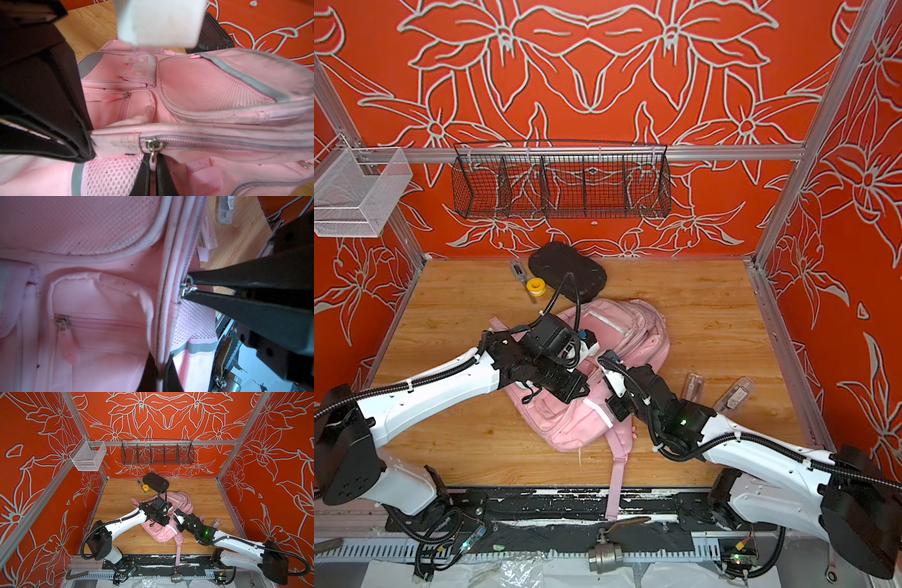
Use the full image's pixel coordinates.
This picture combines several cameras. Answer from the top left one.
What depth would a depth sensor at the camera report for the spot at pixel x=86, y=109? Somewhere near 7.9 centimetres.
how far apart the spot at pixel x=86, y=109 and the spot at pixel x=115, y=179 Approximately 5.7 centimetres.
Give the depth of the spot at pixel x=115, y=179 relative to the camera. Estimated at 8.7 centimetres.
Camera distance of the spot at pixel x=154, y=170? The spot at pixel x=154, y=170 sits about 7.5 centimetres away.
